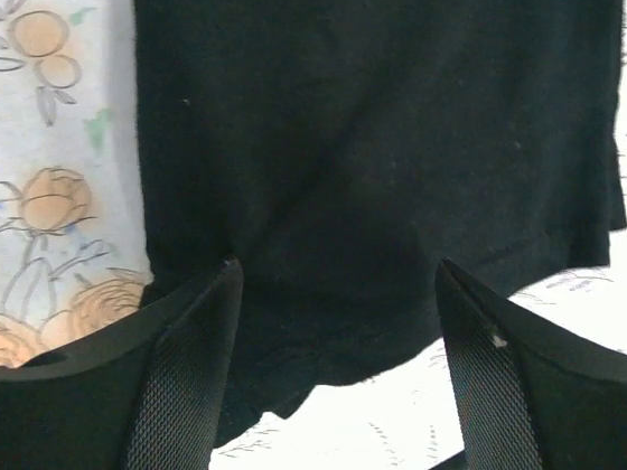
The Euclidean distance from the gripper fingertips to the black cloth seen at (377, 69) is 6.3 centimeters.
